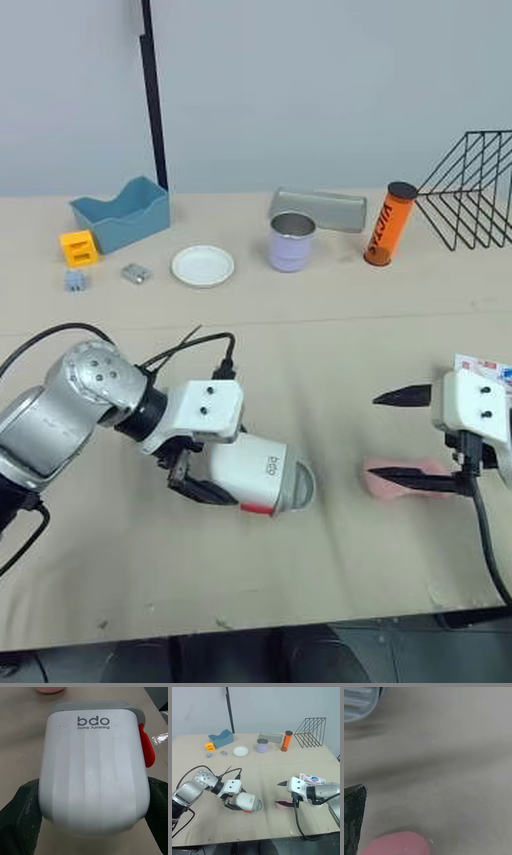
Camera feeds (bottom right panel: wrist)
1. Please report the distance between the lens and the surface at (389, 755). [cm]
17.5 cm
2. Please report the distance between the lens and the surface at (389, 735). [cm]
18.3 cm
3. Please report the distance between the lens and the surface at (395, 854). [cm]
12.5 cm
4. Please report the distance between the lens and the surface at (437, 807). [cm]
16.7 cm
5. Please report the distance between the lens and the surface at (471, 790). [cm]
17.9 cm
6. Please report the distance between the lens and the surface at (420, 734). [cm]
19.2 cm
